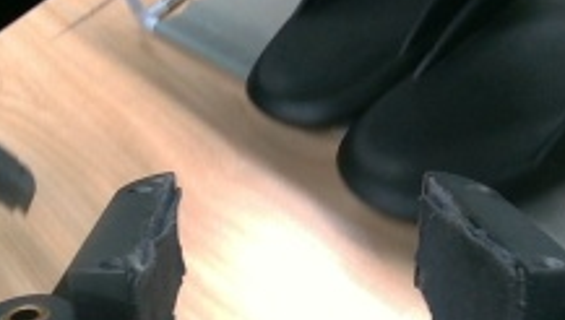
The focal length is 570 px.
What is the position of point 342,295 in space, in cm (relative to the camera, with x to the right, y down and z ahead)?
(2.8, 6.4, 26.7)

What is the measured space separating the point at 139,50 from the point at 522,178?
1.003ft

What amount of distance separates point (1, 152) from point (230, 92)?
0.170 metres

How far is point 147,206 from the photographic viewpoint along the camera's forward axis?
0.286 ft

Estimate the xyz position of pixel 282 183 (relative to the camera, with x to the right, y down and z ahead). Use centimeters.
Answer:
(-0.1, 1.3, 32.0)

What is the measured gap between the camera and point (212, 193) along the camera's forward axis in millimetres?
328

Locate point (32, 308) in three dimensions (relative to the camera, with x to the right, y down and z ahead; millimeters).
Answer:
(-31, 18, 68)

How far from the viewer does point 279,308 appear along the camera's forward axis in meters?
0.270

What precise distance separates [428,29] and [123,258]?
272mm

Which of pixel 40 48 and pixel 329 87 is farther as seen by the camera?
pixel 40 48

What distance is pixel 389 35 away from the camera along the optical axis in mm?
322

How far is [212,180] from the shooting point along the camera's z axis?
13.15 inches

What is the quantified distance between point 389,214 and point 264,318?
78mm

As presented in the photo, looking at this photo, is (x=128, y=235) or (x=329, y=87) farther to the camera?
(x=329, y=87)

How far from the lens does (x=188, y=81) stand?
0.401 m

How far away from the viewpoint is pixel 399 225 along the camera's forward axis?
0.284 m

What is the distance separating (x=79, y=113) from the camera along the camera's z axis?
411mm

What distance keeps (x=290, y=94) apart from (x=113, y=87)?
17.2 cm

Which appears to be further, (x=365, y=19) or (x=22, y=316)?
(x=365, y=19)

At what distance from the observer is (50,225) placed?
34.4cm

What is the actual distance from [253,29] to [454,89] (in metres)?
0.176

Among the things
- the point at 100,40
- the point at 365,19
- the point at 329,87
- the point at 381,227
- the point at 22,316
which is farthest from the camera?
the point at 100,40

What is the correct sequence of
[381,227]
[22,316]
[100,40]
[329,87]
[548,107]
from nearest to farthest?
[22,316], [548,107], [381,227], [329,87], [100,40]
